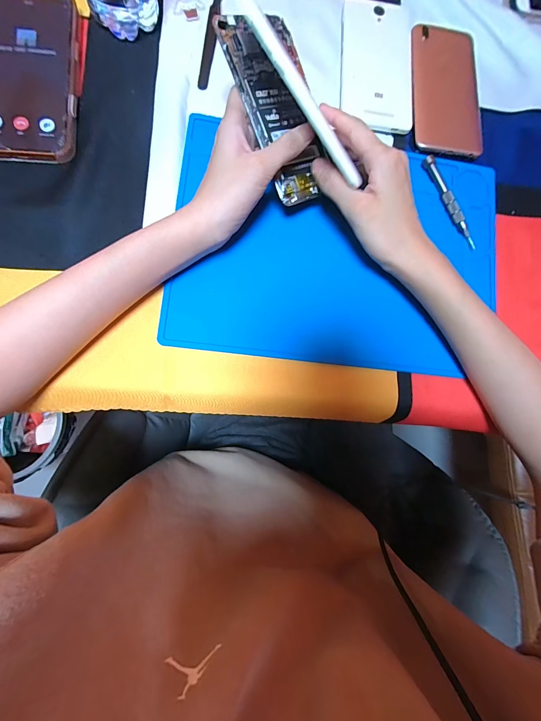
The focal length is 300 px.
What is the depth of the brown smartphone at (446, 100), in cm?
32.7
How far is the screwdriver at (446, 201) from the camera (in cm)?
31.1
